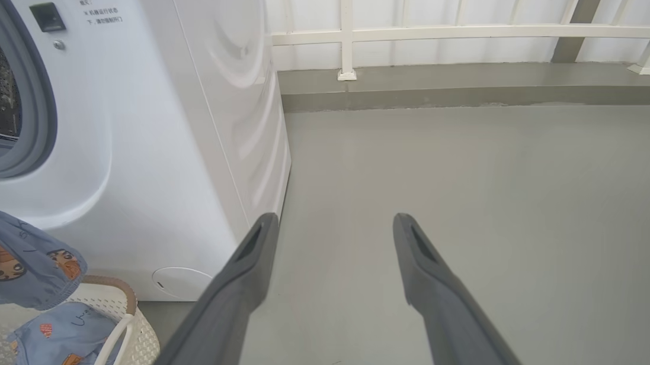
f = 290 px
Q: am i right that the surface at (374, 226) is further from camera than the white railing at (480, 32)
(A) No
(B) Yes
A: A
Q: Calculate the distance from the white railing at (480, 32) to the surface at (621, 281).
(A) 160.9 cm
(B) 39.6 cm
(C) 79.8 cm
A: C
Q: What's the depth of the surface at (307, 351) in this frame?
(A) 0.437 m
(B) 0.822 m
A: A
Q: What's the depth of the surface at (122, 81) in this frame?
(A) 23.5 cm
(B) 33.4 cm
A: A
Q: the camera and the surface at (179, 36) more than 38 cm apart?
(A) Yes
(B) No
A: B
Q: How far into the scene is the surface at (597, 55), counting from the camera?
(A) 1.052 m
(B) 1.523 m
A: A
